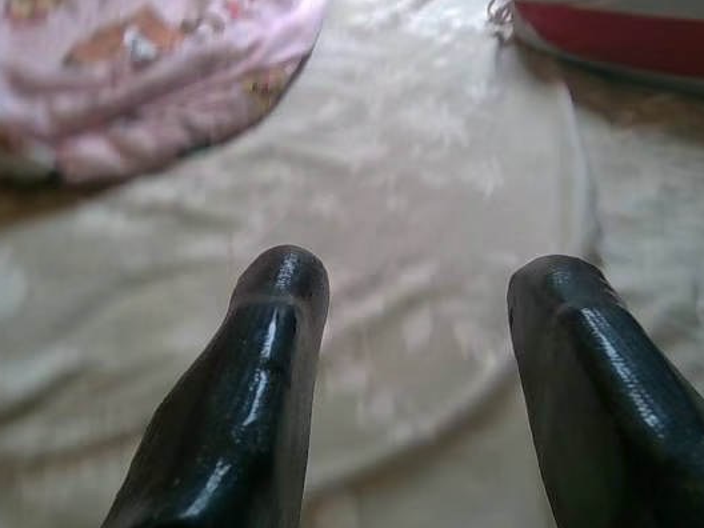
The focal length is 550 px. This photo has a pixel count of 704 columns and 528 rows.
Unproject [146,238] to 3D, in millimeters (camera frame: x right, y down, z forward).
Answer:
(-159, -20, 425)

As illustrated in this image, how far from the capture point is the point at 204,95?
531mm

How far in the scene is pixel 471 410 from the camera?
0.325 m

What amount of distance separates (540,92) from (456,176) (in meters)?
0.233

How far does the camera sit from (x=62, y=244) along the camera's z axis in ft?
1.360

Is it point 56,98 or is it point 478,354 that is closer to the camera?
point 478,354

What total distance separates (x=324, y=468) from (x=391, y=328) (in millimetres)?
109

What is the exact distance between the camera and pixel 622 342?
6.7 cm

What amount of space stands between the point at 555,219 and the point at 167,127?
36.1cm

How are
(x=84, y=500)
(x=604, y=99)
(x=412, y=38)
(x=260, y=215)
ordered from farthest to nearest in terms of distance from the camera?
(x=412, y=38)
(x=604, y=99)
(x=260, y=215)
(x=84, y=500)

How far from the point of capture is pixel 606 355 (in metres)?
0.066

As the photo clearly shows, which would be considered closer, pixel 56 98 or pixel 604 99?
pixel 56 98

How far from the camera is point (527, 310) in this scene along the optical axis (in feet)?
0.307

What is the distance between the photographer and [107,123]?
0.493 metres

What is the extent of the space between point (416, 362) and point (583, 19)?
0.532 m

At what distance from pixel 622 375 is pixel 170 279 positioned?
372mm

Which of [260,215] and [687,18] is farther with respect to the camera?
[687,18]

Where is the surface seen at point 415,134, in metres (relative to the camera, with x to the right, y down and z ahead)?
(0.067, -0.138, 0.570)

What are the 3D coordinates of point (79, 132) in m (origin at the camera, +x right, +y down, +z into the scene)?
(-0.236, -0.114, 0.477)

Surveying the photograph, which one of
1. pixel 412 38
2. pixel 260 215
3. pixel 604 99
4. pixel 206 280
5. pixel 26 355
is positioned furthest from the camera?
pixel 412 38

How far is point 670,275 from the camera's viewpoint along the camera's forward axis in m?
0.428

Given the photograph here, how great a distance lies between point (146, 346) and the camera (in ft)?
1.160

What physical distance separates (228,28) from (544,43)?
16.23 inches
